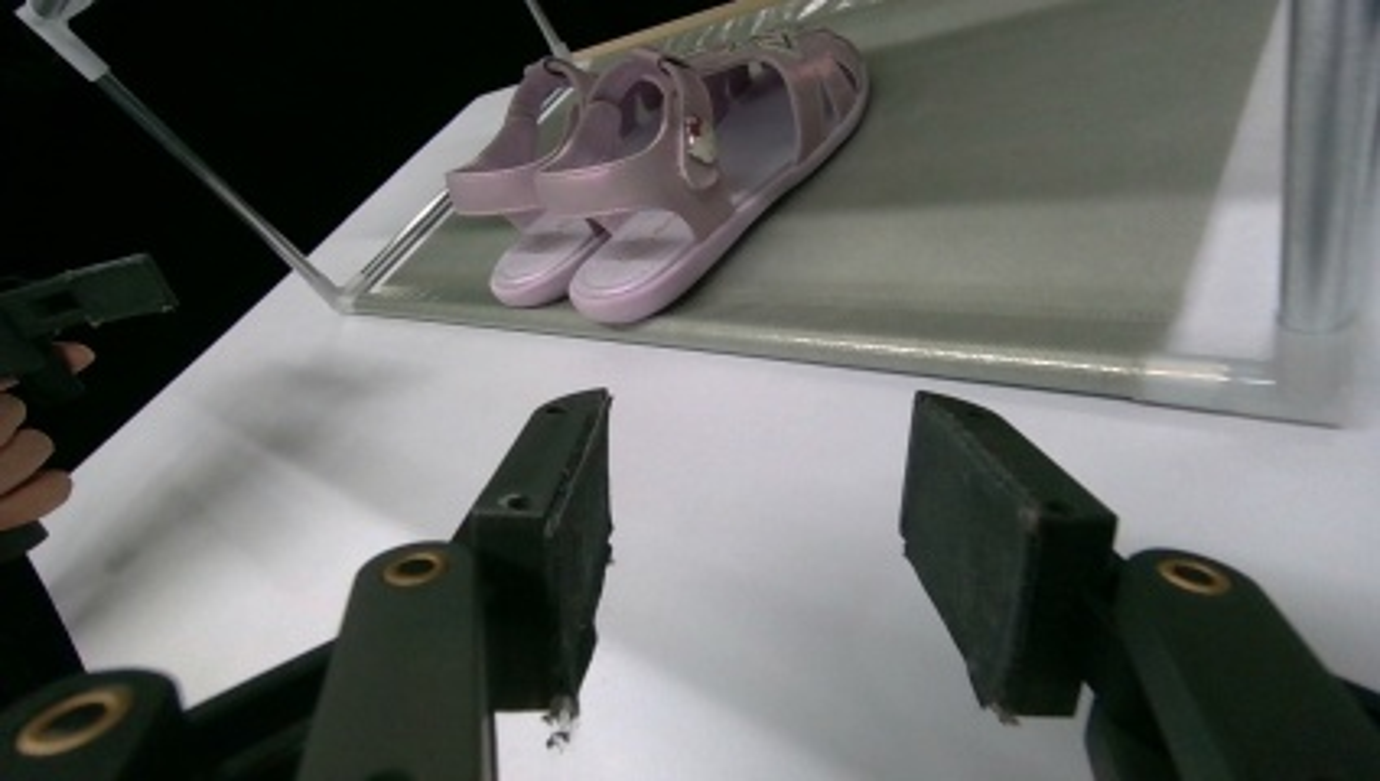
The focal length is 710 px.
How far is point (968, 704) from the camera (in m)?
0.14
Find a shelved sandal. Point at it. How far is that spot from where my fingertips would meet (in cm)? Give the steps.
Where the fingertips would meet: at (745, 431), depth ≈ 11.2 cm
Shelved sandal: at (678, 183), depth ≈ 24.1 cm
Forward = object depth − fingertip depth = 24.1 − 11.2 = 12.9 cm
Right of the fingertips ≈ -1.2 cm
Down from the fingertips ≈ -7.7 cm
Total distance = √(forward² + right² + down²) = √(12.9² + (-1.2)² + (-7.7)²) = 15.1 cm
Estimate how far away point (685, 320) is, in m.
0.25
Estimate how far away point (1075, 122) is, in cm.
23.1
